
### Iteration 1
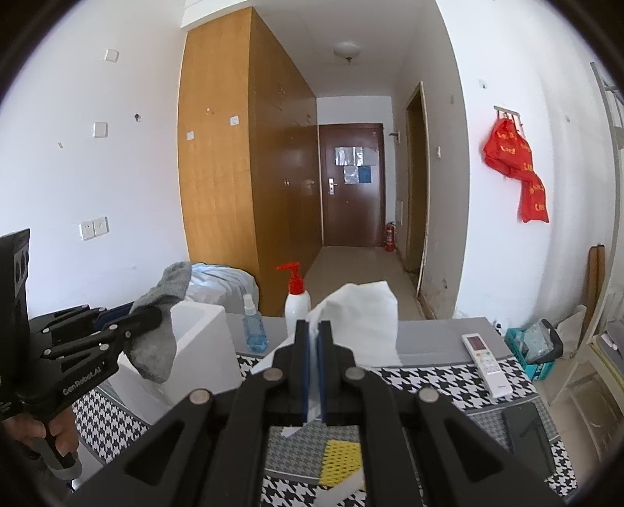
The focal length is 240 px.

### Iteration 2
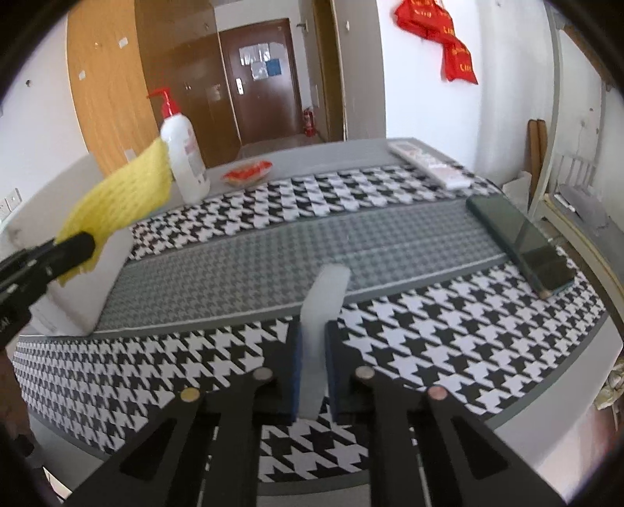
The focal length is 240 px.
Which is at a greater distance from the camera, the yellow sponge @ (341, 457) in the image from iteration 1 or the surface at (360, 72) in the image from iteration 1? The surface at (360, 72) in the image from iteration 1
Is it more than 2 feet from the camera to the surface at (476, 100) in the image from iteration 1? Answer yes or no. Yes
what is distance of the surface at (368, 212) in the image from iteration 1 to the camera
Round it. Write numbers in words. Twelve feet
